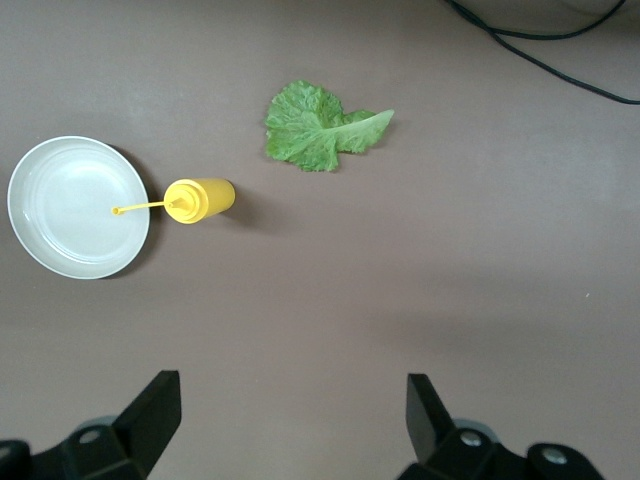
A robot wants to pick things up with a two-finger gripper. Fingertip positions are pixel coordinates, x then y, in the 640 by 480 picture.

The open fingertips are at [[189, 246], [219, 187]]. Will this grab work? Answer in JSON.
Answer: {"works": false, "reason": "slips"}

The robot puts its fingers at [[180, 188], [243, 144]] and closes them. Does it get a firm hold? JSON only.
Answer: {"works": false, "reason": "finger_hits_object"}

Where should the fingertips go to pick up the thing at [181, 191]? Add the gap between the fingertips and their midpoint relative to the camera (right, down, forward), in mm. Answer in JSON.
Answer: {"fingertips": [[184, 169], [196, 231]], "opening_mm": 69, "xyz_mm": [-145, -45, 424]}

